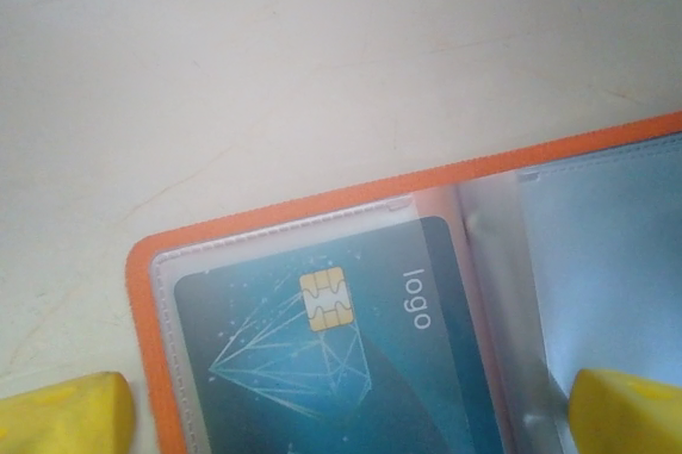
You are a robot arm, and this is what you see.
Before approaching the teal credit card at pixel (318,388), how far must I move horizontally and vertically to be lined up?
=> Shift 0.006 m left and 0.002 m up.
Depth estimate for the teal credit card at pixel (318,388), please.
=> That's 0.093 m.
